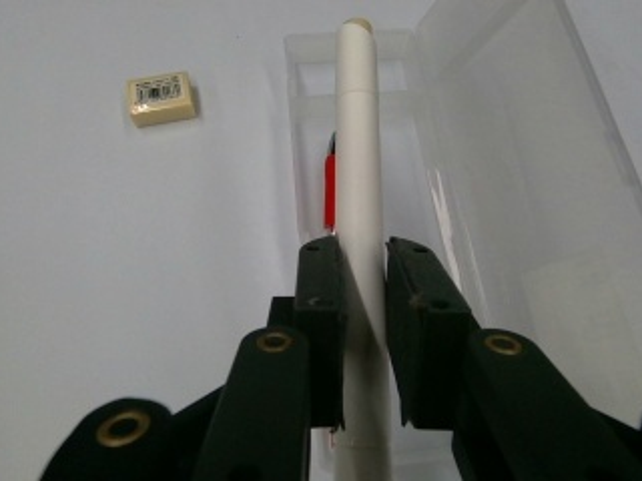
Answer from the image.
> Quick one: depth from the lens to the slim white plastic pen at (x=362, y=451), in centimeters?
approximately 8.2 cm
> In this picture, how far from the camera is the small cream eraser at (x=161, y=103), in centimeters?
approximately 22.5 cm
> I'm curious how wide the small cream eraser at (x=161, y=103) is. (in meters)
approximately 0.023 m
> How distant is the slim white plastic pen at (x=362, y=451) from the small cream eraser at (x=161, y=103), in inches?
approximately 7.9 in
